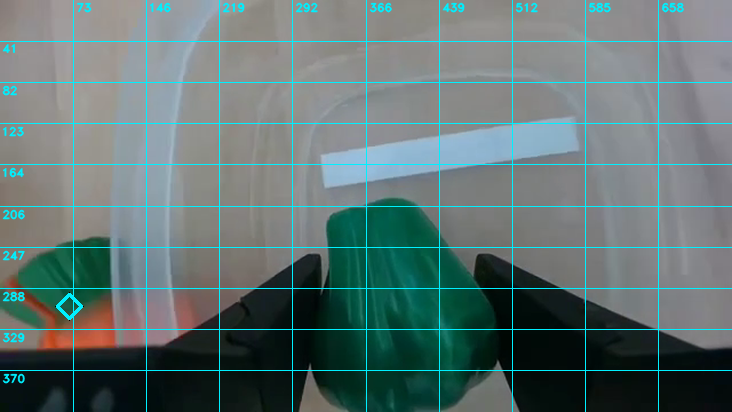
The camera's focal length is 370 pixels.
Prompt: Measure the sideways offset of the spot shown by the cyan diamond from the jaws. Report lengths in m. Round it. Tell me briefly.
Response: 0.10 meters to the left, roughly.

